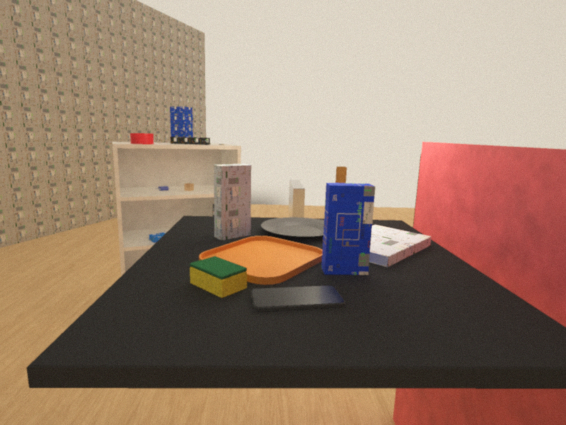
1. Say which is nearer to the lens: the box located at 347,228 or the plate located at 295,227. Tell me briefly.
Should be the box.
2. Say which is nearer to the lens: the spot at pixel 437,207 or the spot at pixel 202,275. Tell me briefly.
Should be the spot at pixel 202,275.
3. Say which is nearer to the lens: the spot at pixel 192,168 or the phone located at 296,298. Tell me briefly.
Should be the phone located at 296,298.
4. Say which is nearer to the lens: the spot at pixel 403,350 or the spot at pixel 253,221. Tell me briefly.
Should be the spot at pixel 403,350.
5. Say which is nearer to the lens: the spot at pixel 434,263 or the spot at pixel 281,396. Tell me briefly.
Should be the spot at pixel 434,263.
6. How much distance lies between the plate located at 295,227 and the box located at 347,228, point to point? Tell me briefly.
That's roughly 14.6 inches.
